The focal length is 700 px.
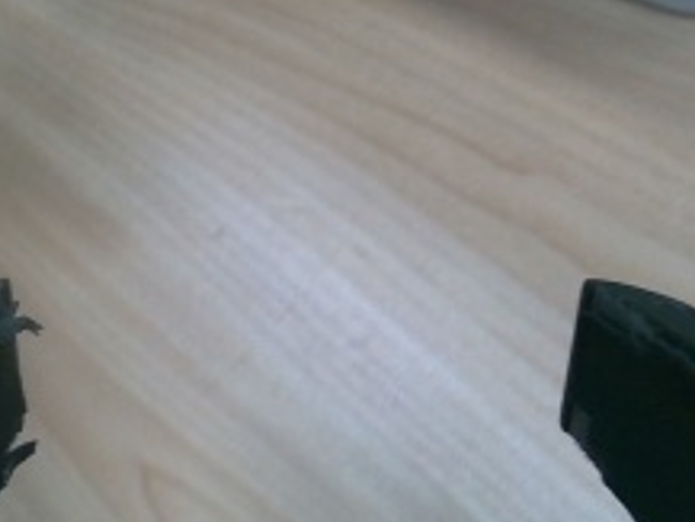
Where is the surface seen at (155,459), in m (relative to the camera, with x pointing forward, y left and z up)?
(0.167, 0.048, -0.049)

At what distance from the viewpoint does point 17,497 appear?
0.535 ft

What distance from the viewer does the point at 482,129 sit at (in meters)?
0.21

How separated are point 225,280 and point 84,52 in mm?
112

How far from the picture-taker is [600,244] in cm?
19.1

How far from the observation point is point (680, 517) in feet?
0.26

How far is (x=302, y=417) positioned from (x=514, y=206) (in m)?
0.08

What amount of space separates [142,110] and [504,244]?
0.12 m

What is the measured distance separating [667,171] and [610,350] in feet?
0.42

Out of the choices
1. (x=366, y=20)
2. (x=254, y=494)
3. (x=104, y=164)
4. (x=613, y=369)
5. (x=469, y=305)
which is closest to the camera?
(x=613, y=369)

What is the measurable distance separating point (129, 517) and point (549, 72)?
17.3 cm

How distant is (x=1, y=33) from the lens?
9.81 inches

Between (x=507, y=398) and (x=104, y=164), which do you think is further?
(x=104, y=164)

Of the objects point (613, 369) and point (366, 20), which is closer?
point (613, 369)

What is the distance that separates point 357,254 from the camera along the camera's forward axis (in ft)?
0.63

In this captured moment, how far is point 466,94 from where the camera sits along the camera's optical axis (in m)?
0.22

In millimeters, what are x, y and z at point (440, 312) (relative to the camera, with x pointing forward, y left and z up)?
(183, -23, -13)

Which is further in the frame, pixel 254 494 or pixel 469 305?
pixel 469 305

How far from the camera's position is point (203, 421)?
0.562 ft

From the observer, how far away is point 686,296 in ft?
0.60

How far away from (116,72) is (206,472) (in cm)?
14.4

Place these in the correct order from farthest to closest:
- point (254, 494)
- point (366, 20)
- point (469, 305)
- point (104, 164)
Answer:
point (366, 20) → point (104, 164) → point (469, 305) → point (254, 494)

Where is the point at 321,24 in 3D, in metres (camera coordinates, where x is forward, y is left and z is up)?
(0.238, 0.009, 0.080)
